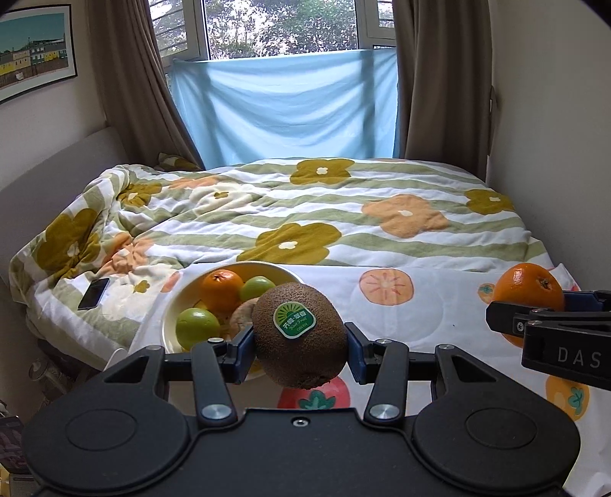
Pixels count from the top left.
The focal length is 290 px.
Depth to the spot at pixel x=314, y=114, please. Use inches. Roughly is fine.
57 in
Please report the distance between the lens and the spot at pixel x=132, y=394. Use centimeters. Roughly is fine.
6 cm
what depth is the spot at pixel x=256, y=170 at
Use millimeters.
1287 mm
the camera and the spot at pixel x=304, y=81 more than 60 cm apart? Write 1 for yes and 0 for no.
1
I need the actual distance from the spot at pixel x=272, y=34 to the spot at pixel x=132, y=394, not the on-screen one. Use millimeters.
1740 mm
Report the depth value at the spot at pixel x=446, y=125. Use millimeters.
1238 mm
